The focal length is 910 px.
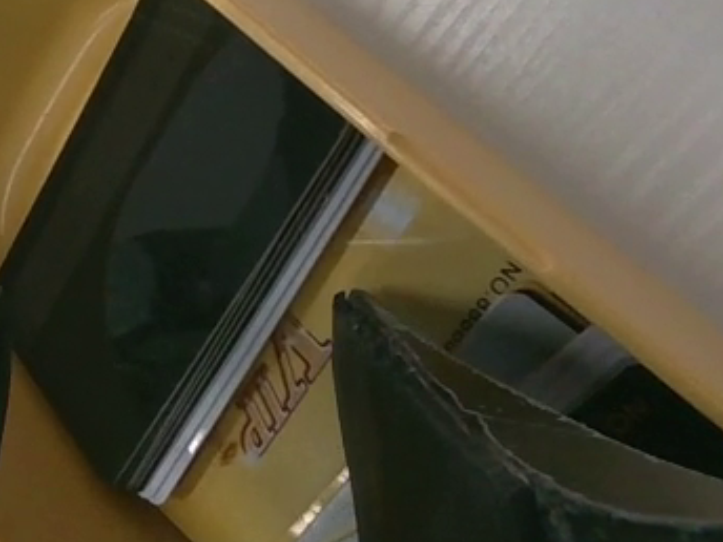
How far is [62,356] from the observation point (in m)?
0.175

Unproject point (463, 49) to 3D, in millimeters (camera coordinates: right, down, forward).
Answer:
(17, -37, 156)

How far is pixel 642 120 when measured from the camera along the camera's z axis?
14.8cm

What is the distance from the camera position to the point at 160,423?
16.6 centimetres

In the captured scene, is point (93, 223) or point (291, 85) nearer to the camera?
point (291, 85)

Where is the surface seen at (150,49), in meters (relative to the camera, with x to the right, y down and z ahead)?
(-0.039, -0.041, 0.161)

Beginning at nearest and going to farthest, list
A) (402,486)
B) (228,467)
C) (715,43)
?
(402,486)
(715,43)
(228,467)

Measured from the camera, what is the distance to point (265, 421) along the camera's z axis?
0.164 metres

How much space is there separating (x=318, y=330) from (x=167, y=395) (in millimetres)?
31

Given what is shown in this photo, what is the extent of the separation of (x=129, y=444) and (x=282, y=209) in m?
0.056

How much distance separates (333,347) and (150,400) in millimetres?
40

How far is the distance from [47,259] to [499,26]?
0.096m

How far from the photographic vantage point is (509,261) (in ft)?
0.478

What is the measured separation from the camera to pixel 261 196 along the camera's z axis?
0.153 m

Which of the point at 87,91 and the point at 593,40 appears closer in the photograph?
the point at 593,40

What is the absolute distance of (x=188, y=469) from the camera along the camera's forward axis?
17.0cm

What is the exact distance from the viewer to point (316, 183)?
14.9 cm

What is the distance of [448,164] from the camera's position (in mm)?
121

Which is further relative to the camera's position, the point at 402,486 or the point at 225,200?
the point at 225,200

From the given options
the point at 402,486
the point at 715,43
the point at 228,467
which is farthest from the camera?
the point at 228,467

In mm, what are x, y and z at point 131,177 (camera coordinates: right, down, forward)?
(-43, -17, 165)

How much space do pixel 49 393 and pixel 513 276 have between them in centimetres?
9.1

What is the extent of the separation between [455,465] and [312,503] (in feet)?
0.263
